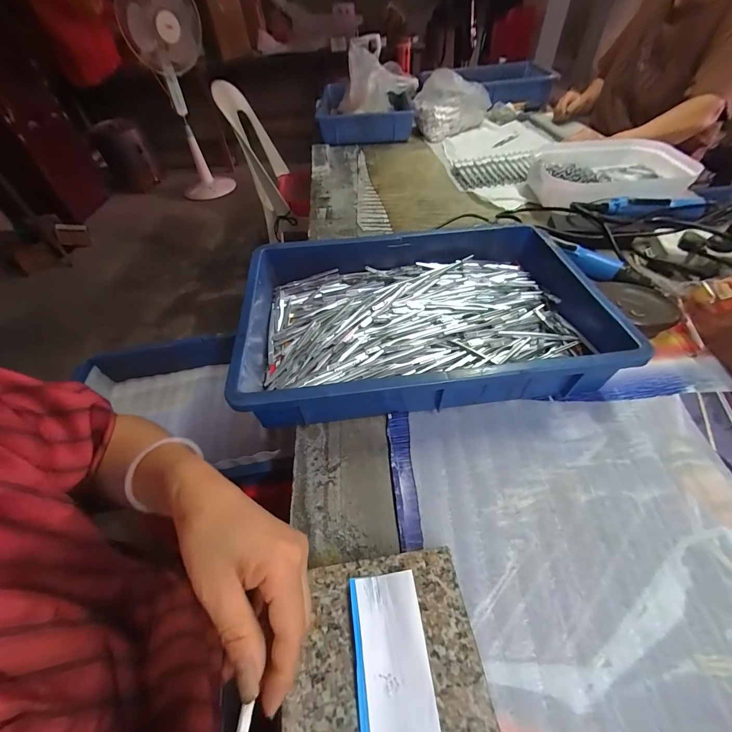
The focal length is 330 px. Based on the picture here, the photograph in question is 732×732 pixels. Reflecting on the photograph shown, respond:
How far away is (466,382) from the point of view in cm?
32.8

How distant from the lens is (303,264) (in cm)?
50.9

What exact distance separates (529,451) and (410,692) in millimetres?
231

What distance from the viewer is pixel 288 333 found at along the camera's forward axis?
45.7 centimetres

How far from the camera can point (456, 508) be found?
0.32 meters

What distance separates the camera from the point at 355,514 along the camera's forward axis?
0.32m

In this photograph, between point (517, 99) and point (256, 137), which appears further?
point (256, 137)

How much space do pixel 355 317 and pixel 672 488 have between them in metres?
0.39

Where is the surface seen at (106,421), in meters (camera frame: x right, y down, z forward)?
(-0.233, 0.050, 0.299)

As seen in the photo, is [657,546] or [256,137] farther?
[256,137]

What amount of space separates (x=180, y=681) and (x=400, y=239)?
0.56 meters

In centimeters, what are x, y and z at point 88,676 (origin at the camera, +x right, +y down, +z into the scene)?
(-17.6, 19.7, 21.1)

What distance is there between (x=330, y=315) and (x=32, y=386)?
0.31 metres

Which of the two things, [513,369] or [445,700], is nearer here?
[445,700]

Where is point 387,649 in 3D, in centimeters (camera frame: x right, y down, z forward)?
(1.5, 19.4, 22.8)

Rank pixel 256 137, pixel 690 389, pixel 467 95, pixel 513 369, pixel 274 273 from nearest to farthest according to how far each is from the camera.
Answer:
1. pixel 513 369
2. pixel 690 389
3. pixel 274 273
4. pixel 467 95
5. pixel 256 137

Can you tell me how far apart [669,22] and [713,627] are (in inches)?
50.18

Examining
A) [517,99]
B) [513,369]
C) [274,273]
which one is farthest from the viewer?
[517,99]

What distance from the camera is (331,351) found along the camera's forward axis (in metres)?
0.42

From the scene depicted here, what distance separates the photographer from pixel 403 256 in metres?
0.52

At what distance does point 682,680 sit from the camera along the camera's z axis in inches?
9.30

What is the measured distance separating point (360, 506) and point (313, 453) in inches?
2.98

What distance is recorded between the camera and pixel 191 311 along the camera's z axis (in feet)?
5.70
